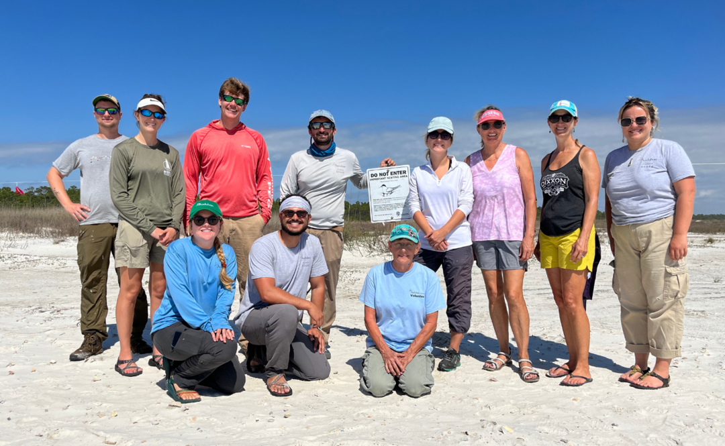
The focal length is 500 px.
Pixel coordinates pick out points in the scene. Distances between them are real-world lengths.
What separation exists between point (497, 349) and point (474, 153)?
7.19 ft

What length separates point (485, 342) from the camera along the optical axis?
228 inches

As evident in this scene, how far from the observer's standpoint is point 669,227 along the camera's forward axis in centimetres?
399

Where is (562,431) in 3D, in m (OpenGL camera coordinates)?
(1.31, -1.37, -3.29)

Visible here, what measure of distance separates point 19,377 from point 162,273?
1409 millimetres

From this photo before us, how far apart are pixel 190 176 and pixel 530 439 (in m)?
3.62

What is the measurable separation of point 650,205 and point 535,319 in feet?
10.8

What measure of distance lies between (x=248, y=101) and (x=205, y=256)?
1730 millimetres

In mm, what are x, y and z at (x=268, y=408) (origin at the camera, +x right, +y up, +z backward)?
(-684, -1359, -3674)

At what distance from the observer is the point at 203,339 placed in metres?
3.75

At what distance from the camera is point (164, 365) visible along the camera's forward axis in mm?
3850

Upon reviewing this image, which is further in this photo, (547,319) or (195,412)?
(547,319)

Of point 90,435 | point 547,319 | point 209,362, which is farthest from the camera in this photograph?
point 547,319

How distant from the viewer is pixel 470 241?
4.65 m

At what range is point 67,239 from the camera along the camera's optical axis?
583 inches

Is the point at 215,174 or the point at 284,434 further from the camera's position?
the point at 215,174

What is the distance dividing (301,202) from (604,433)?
2.78 metres

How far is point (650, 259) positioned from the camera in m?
4.05

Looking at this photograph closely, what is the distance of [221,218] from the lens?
4039mm

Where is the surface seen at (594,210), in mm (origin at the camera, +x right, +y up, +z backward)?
(1883, 104, -4082)

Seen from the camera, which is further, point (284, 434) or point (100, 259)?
point (100, 259)

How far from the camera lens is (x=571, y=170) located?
13.7ft

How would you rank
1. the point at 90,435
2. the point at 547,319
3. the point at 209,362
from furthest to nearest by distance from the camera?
the point at 547,319 > the point at 209,362 > the point at 90,435
